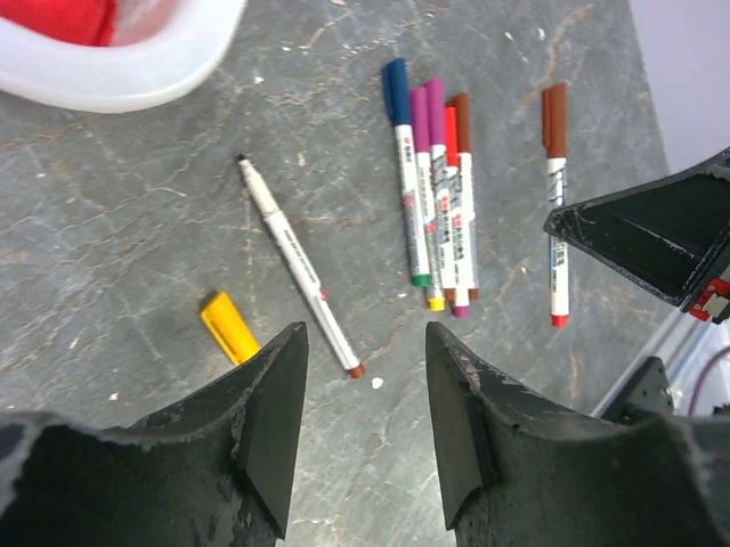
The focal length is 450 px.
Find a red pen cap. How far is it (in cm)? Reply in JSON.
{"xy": [452, 137], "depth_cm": 29.1}
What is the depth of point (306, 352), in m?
0.14
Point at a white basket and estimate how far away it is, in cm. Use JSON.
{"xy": [145, 68], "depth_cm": 10.1}
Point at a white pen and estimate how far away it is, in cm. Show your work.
Location: (280, 227)
Opposite edges: (243, 155), (359, 378)
Span in the image = √((359 − 243)² + (378 − 155)²) = 251 px
Physical span ≈ 13.1 cm
Depth = focal length × physical span ÷ span in the image = 450 × 13.1 ÷ 251 = 23.5 cm
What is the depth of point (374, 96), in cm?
27.0
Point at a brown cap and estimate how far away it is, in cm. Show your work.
Location: (553, 96)
Opposite edges: (554, 86), (554, 156)
Span in the image = 156 − 86 = 70 px
Physical span ≈ 3.8 cm
Depth = focal length × physical span ÷ span in the image = 450 × 3.8 ÷ 70 = 24.4 cm
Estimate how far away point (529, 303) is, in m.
0.35
